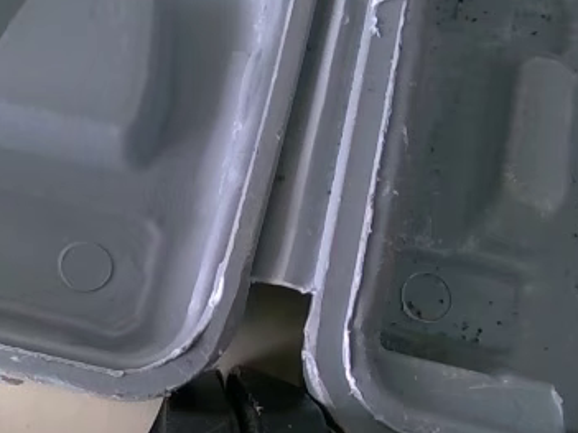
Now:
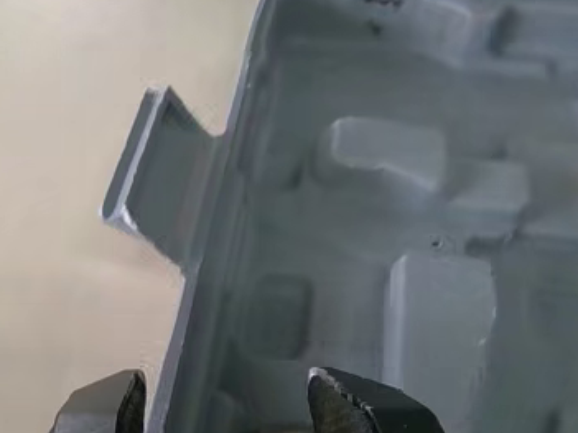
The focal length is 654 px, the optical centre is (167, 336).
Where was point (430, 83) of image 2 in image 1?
out of view
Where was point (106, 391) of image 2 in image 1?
on the gripper
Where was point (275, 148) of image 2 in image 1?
out of view
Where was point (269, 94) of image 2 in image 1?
out of view
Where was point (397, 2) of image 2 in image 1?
out of view
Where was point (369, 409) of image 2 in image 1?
on the gripper
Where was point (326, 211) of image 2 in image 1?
out of view
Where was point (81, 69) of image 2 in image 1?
out of view
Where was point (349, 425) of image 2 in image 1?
on the gripper
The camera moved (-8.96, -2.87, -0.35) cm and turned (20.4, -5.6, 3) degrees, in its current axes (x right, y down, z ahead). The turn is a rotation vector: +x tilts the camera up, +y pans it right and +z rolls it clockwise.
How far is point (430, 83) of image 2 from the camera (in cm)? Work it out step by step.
In image 1: out of view, so can't triangulate
Depth by eye ≈ 18.6 cm
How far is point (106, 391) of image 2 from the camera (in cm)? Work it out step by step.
In image 1: it moves with the camera, so can't triangulate
Depth by eye ≈ 8.9 cm
